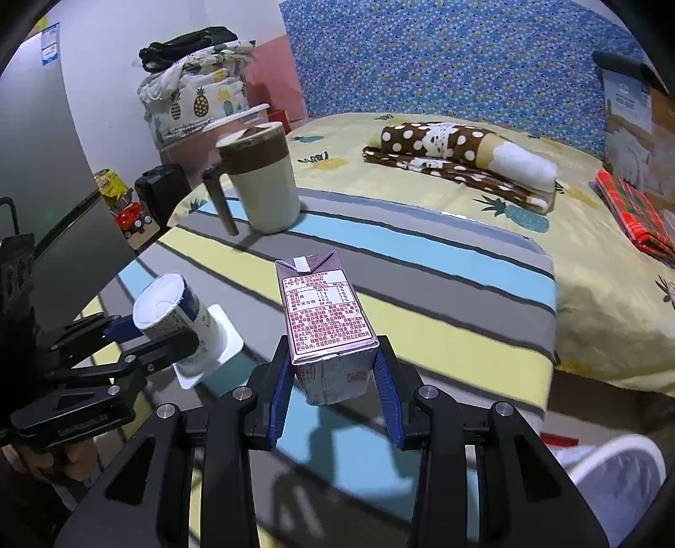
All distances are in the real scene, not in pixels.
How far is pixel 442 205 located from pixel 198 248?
0.44 m

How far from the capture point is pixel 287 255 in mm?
299

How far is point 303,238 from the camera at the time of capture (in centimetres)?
31.9

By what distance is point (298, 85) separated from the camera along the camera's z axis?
118.0 cm

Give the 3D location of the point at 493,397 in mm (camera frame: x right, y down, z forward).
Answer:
(116, 83, 144)

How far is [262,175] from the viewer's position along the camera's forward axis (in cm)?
27.9

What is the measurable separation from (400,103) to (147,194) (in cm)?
127.4

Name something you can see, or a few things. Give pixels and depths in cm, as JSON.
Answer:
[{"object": "milk carton", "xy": [328, 328], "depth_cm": 11.2}]

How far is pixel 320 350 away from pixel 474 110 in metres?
1.29

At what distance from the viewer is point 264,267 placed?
291 mm

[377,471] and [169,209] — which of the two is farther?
[169,209]

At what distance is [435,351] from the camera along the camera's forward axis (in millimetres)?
182

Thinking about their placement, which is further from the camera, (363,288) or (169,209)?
(169,209)

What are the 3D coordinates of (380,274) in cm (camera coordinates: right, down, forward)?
(5.0, -0.6, 25.1)

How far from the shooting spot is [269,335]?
0.22 meters

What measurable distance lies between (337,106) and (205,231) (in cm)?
121.3

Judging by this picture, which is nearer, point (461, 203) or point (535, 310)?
point (535, 310)

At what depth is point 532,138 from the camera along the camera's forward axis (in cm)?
74.4
